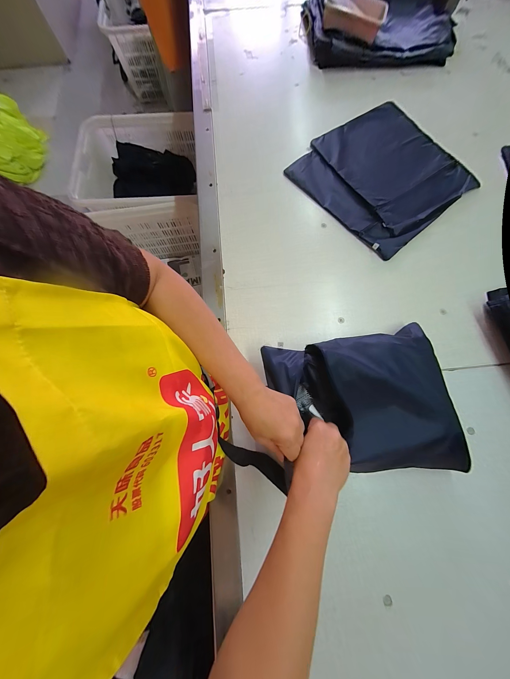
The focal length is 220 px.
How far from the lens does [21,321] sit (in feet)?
0.40

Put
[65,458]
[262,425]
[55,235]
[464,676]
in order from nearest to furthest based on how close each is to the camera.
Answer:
[65,458], [55,235], [262,425], [464,676]

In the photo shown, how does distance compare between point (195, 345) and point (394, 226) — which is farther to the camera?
point (394, 226)

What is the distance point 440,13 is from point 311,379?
1163 millimetres

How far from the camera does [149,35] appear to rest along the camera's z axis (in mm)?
1240

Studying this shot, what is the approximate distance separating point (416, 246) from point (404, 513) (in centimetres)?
54.8

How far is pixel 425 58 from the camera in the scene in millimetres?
622

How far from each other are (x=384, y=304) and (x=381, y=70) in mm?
728

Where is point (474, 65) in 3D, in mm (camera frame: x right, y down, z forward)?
(646, -805, 638)

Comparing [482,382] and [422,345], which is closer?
[422,345]

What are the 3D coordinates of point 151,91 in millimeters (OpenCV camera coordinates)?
(-732, -1756, 1535)

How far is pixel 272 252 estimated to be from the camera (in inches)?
19.83

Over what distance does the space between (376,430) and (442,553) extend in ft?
0.88

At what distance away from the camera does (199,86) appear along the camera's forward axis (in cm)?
61.9

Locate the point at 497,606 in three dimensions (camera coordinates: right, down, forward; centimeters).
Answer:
(40.0, 44.2, 35.7)

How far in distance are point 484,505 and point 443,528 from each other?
0.315 feet

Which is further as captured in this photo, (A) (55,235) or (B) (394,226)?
(B) (394,226)

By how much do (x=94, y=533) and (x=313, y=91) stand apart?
1.03m

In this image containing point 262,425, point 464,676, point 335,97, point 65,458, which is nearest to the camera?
point 65,458

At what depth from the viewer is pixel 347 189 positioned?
1.812 ft

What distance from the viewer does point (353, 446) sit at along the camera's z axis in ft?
1.04

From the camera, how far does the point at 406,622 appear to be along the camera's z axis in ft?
1.13

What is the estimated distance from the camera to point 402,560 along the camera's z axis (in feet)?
1.23
